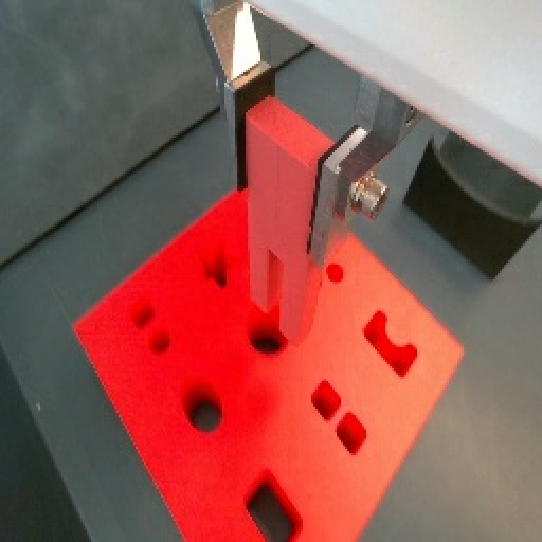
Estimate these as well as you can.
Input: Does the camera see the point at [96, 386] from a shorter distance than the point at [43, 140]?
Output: Yes
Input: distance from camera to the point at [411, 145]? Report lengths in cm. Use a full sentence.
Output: Relative to the camera, the point at [411, 145] sits at a depth of 45.1cm.
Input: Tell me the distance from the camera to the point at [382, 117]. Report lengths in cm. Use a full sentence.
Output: The photo places the point at [382, 117] at a depth of 10.1cm.
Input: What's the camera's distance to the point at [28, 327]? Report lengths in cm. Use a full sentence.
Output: The point at [28, 327] is at a depth of 31.4cm.
